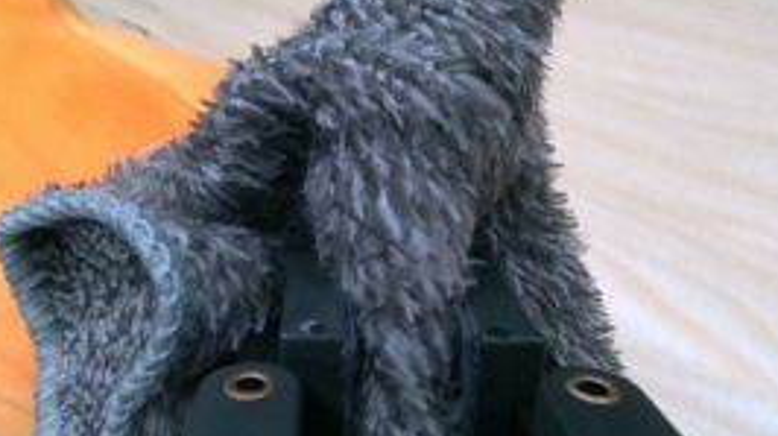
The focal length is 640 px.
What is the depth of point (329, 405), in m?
0.07
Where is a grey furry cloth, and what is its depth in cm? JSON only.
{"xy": [361, 153], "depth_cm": 8.1}
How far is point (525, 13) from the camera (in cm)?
8.4
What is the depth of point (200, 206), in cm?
9.0
